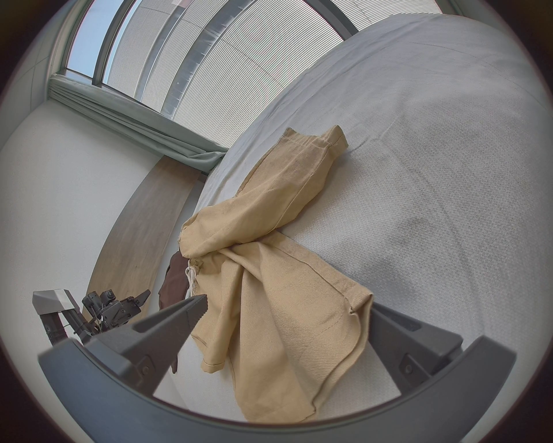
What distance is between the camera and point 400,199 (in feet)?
0.302

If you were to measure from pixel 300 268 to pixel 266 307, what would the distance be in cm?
6.2

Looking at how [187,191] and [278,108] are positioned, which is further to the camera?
[187,191]

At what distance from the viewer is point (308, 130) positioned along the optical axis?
25.3 cm

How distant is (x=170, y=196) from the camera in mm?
1018

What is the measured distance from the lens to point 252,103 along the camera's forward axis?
937 millimetres

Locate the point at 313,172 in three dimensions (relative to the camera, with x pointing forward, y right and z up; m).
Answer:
(0.136, 0.037, 0.047)

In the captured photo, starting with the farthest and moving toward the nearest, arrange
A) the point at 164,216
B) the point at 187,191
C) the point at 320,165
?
the point at 187,191
the point at 164,216
the point at 320,165

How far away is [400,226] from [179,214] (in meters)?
1.238

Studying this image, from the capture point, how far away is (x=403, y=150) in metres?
0.100

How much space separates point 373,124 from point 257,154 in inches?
13.49

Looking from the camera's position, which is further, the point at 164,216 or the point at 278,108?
the point at 164,216

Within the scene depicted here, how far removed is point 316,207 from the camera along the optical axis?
6.22 inches

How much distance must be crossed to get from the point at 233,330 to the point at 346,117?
0.331m

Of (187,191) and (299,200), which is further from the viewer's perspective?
(187,191)

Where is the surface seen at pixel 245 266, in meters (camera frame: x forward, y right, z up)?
(0.183, -0.038, -0.056)

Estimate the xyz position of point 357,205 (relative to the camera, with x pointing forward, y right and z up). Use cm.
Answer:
(12.1, 7.2, 1.4)

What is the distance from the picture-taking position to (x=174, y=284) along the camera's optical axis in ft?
1.391

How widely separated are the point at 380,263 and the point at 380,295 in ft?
0.070

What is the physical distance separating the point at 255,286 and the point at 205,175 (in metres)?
1.405

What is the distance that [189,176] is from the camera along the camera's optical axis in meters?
1.193

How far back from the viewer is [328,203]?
148 mm

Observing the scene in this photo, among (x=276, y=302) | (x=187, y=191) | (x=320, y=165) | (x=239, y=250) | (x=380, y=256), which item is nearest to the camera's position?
(x=380, y=256)
